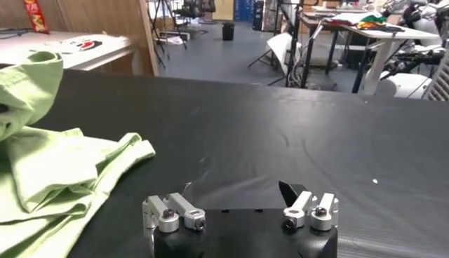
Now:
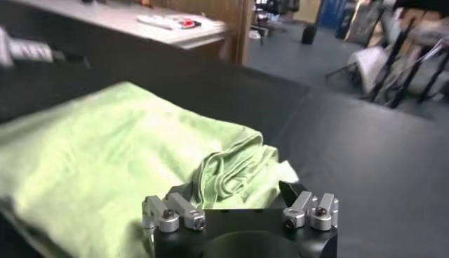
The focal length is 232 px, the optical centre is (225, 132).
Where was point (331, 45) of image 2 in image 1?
[250, 38]
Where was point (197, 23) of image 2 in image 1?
[98, 42]
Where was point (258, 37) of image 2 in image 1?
[181, 42]
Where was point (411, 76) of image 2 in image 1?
[309, 53]
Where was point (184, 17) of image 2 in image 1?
[83, 38]
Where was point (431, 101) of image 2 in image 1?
[335, 70]
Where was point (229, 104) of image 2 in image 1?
[120, 110]
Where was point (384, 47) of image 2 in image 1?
[290, 31]
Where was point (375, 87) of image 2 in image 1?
[288, 68]
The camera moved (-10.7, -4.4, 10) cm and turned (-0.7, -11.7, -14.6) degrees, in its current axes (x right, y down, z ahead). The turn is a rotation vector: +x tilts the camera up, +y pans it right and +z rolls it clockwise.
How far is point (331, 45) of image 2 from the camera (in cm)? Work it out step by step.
Same point in image 1: (250, 38)
Lens distortion: small
Corrected for the turn = (250, 38) rotated by (0.7, 11.7, 14.6) degrees = (325, 46)
Shift in x = 325 - 331 = -6 px, too small to triangulate
Depth ≈ 472.2 cm
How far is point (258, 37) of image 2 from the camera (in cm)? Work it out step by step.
Same point in image 1: (181, 42)
Lens distortion: small
Corrected for the turn = (181, 42) rotated by (0.7, 11.7, 14.6) degrees = (253, 37)
Shift in x = 253 - 258 = -5 px, too small to triangulate
Depth ≈ 445.8 cm
